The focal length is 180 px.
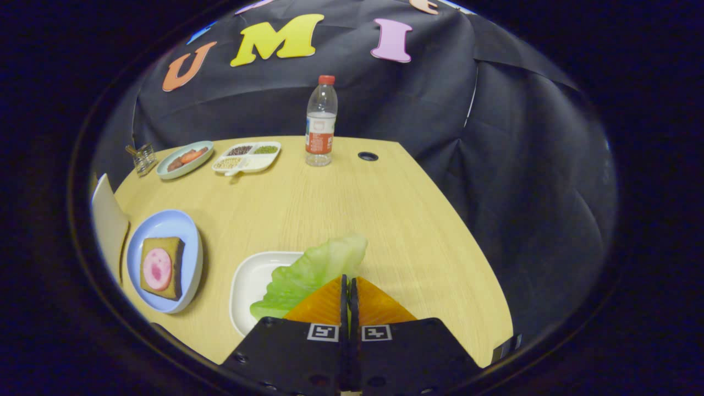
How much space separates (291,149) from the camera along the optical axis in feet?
1.525

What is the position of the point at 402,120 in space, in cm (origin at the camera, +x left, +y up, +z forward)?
(-19.5, 40.7, 67.0)

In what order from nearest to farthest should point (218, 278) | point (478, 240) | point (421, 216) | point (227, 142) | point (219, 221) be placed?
point (218, 278), point (219, 221), point (421, 216), point (227, 142), point (478, 240)

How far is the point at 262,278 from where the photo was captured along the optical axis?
0.574 feet

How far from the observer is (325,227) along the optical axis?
269 mm

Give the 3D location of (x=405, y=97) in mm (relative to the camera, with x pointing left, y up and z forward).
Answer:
(-202, 501, 593)

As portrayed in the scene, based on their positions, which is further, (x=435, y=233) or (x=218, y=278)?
(x=435, y=233)

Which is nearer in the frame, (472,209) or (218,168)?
(218,168)

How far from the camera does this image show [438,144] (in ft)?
2.380

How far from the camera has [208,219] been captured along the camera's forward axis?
221 millimetres

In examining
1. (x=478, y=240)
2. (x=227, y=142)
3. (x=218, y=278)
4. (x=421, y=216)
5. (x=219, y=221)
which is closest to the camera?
(x=218, y=278)

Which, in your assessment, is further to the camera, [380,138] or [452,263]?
[380,138]

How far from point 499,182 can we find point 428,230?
0.535m

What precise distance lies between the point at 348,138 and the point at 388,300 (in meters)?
0.595

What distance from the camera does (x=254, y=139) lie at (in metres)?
0.501

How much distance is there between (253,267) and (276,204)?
0.141 metres

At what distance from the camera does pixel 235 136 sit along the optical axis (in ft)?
1.846

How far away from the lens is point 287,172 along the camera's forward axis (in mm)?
372

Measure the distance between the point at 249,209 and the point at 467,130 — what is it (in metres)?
0.867

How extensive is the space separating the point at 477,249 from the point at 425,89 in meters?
0.708

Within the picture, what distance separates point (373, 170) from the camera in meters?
0.424

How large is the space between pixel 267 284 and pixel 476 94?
985 millimetres

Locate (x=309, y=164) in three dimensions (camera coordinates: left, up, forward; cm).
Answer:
(11.2, 10.3, 40.4)
